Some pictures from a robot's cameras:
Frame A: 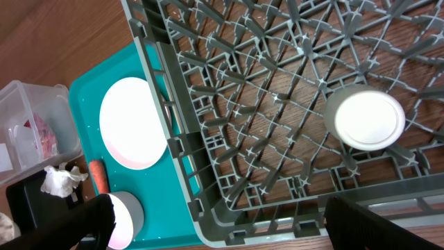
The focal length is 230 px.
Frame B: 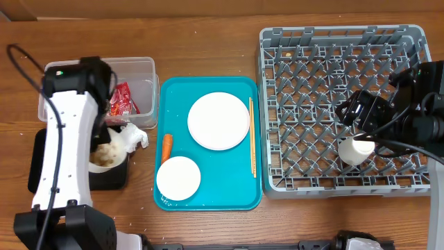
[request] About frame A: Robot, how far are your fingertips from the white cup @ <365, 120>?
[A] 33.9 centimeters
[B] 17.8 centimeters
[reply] [B] 17.8 centimeters
